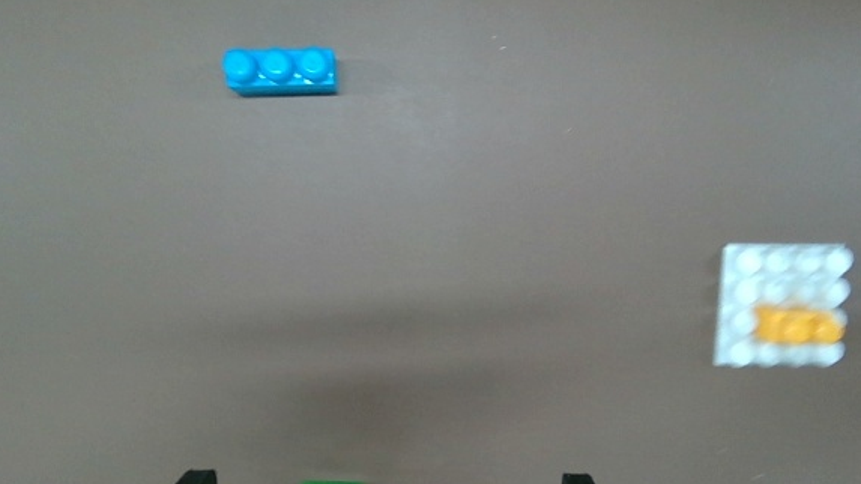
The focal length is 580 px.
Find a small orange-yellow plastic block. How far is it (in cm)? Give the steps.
Location: (789, 326)
Opposite edges: (758, 324), (840, 324)
Span in pixels = 840 − 758 = 82 px
Real span ≈ 7.8 cm
Depth = focal length × real span ÷ span in pixels = 580 × 7.8 ÷ 82 = 55.2 cm
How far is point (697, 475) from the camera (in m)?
0.636
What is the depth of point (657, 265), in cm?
60.1
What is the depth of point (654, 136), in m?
0.582
